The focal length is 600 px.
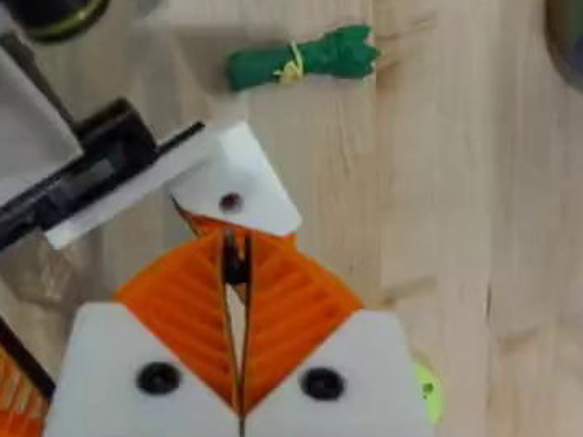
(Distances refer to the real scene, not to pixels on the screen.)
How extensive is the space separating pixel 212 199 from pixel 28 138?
83 millimetres

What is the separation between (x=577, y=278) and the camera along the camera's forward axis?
52.0 cm

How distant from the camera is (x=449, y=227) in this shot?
475 millimetres

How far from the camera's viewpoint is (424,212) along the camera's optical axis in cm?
46.7

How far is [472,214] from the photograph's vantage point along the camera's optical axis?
478 mm

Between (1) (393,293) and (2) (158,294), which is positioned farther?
(1) (393,293)

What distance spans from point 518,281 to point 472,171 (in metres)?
0.10

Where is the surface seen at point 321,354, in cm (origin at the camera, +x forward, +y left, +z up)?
(13.3, -0.6, -3.0)

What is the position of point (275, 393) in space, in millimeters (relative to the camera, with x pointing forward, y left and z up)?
(120, 3, -35)

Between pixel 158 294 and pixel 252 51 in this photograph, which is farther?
pixel 252 51

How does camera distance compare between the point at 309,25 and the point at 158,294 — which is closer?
the point at 158,294

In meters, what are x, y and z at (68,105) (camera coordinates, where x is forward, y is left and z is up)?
(0.379, 0.145, 0.074)

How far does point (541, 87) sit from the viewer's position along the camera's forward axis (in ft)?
1.53

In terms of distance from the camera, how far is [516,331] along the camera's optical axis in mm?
519

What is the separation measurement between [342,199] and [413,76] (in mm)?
99

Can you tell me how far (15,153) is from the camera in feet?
0.57

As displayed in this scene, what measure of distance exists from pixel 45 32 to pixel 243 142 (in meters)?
0.13

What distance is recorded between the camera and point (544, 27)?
1.491 ft

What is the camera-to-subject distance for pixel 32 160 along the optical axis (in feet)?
0.61

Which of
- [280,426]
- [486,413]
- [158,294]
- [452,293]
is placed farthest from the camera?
[486,413]

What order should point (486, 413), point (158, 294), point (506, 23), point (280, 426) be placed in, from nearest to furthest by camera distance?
point (280, 426)
point (158, 294)
point (506, 23)
point (486, 413)

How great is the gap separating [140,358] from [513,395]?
479 millimetres

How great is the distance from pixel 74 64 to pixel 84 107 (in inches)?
1.08
